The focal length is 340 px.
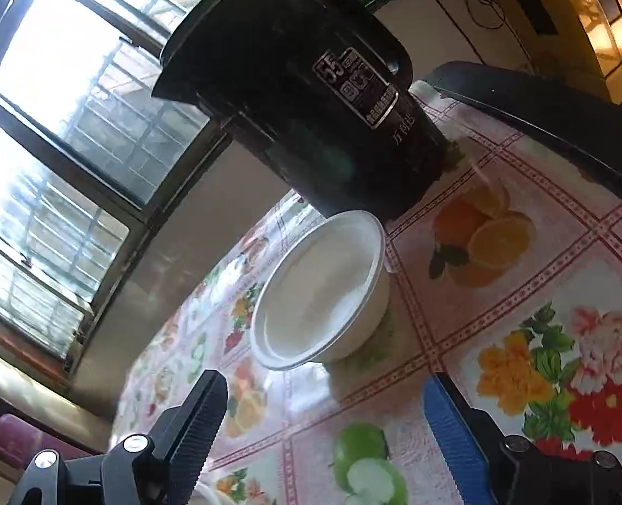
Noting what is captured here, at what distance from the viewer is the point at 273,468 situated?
20.7cm

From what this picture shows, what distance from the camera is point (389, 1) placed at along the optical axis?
829mm

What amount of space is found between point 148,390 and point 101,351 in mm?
1331

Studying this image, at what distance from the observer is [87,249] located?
1.428 metres

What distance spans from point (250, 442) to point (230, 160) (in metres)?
0.999

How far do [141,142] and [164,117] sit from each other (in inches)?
5.87

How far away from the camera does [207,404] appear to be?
9.1 centimetres

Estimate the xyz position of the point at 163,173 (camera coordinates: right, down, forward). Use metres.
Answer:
(-0.633, -0.351, 1.340)

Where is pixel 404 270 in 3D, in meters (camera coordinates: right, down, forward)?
(0.067, 0.012, 0.235)

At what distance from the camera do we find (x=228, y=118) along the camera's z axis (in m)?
0.273

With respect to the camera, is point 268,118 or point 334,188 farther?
point 334,188

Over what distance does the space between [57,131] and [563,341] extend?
170.7 centimetres

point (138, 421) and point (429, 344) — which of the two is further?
point (138, 421)

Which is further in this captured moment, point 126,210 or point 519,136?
point 126,210

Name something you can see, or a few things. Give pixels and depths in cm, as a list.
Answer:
- small white bowl (321, 293): 29.3 cm
- black kettle (307, 95): 24.7 cm

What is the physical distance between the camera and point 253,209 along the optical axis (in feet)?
3.932

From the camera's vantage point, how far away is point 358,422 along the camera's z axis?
0.603ft

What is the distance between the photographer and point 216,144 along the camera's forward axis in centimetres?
110.5
